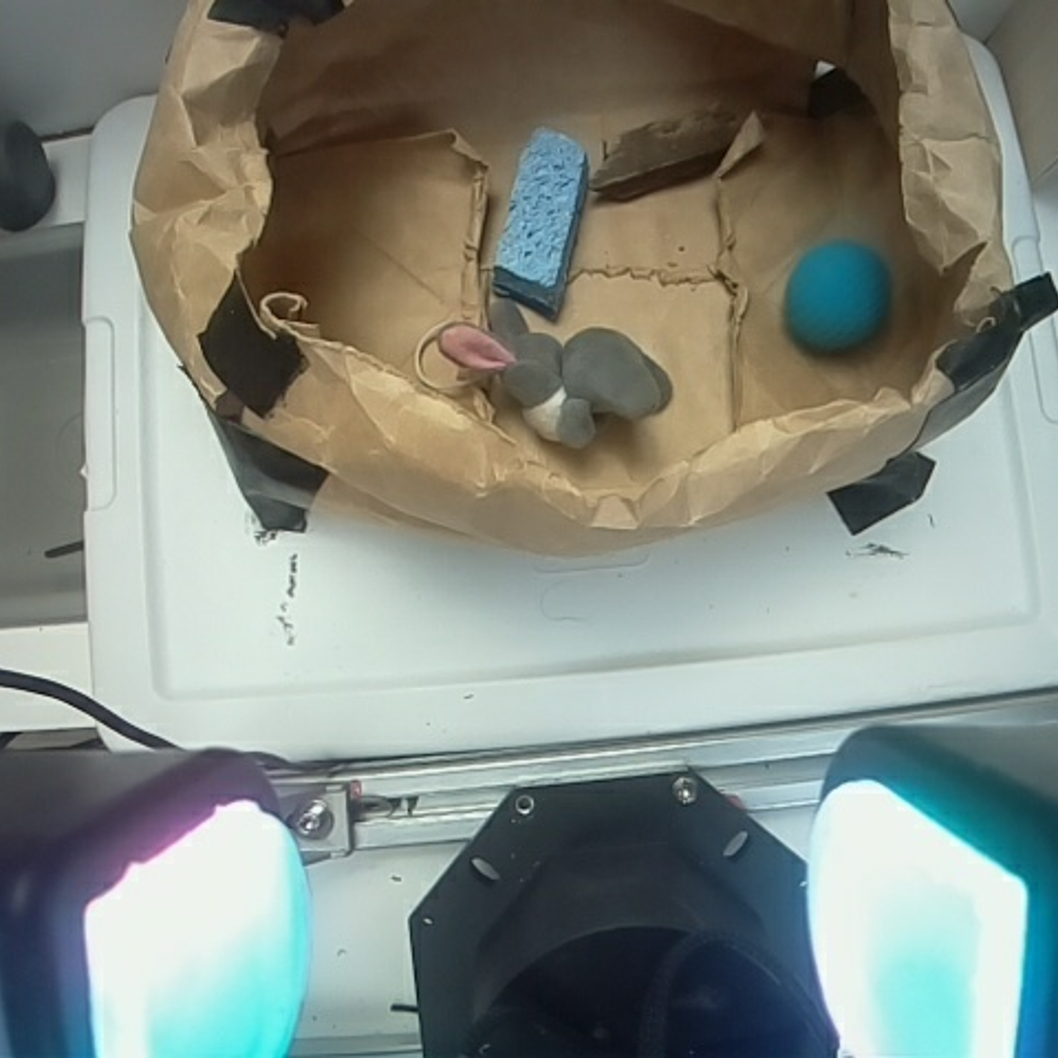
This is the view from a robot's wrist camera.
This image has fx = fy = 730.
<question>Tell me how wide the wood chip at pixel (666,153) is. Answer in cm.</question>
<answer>The wood chip at pixel (666,153): about 2.6 centimetres.</answer>
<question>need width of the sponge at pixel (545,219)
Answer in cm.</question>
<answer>2.9 centimetres, roughly.</answer>
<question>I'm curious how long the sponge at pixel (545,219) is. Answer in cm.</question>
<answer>My estimate is 7.2 centimetres.</answer>
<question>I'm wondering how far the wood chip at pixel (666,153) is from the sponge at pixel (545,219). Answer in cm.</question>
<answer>6.1 centimetres or so.</answer>
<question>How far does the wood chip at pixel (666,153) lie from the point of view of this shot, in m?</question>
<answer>The camera is 0.295 metres from the wood chip at pixel (666,153).</answer>
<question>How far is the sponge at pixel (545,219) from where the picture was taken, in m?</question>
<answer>0.285 metres from the camera.</answer>
